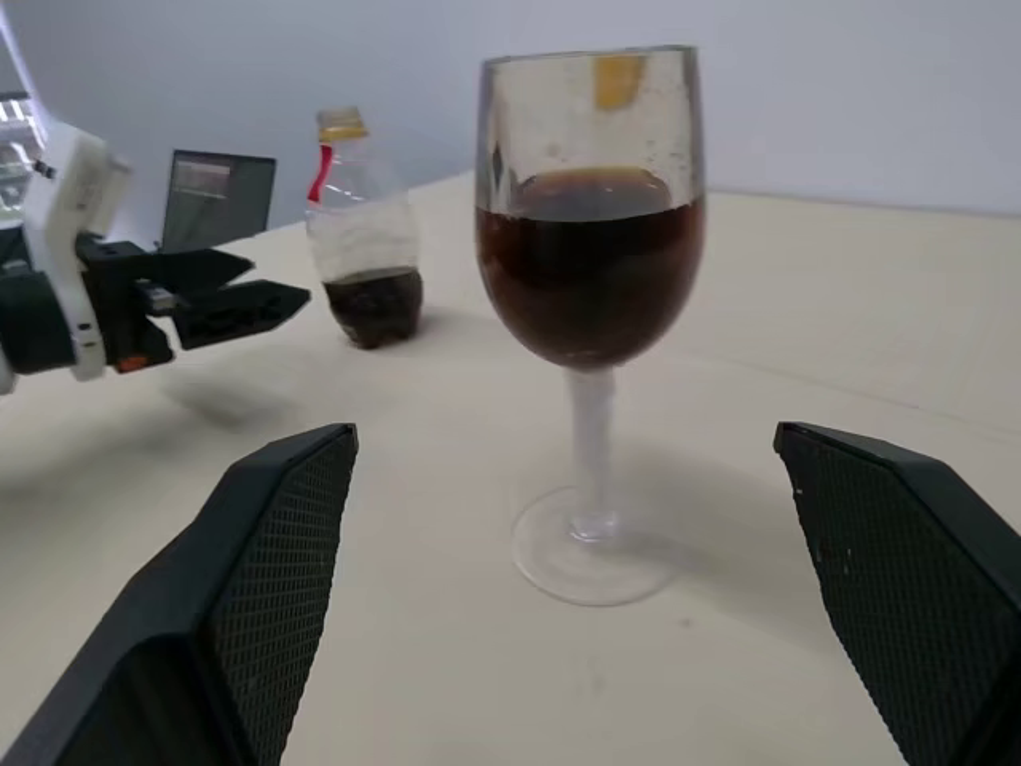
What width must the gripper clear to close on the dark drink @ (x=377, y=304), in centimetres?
The breadth of the dark drink @ (x=377, y=304) is about 6.0 centimetres.

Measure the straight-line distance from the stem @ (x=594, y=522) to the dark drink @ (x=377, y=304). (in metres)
The vector from the stem @ (x=594, y=522) to the dark drink @ (x=377, y=304) has a length of 0.225 metres.

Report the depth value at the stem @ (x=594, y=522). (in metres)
The stem @ (x=594, y=522) sits 0.259 metres from the camera.

